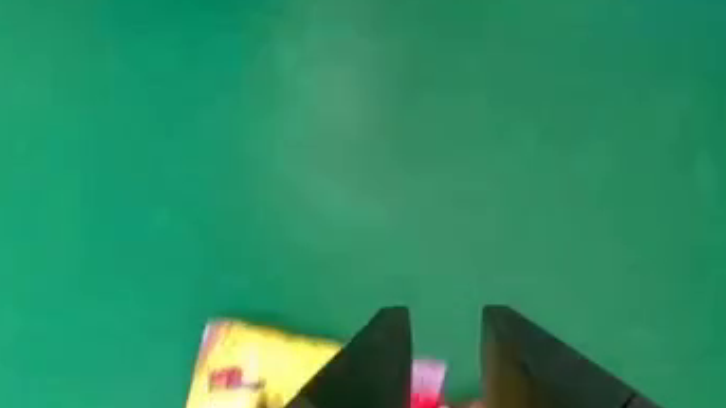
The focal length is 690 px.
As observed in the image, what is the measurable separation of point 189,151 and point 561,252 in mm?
124

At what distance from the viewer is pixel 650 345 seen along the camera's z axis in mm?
223

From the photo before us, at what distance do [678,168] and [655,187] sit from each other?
0.036 feet

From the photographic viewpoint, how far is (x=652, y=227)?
0.23m

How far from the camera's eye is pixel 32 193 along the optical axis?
0.21 metres

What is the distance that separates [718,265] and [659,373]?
0.04 m

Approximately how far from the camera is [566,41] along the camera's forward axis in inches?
9.11

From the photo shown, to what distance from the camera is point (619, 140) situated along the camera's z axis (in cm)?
22.9

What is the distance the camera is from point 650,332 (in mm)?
223

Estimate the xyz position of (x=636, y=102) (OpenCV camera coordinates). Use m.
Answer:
(0.094, -0.035, 0.231)

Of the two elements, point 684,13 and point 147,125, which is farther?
point 684,13

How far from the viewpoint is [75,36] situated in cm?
21.8

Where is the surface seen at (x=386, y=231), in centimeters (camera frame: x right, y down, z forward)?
(0.8, 0.9, 21.9)

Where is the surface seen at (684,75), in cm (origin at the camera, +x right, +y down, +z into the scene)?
(11.2, -4.5, 23.4)

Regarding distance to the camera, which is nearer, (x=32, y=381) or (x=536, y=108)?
(x=32, y=381)

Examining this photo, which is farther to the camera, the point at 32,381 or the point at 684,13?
the point at 684,13

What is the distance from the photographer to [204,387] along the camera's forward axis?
7.94 inches

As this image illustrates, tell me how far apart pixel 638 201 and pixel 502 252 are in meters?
0.05

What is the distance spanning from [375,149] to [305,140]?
0.02 m

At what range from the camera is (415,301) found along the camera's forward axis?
0.713 feet
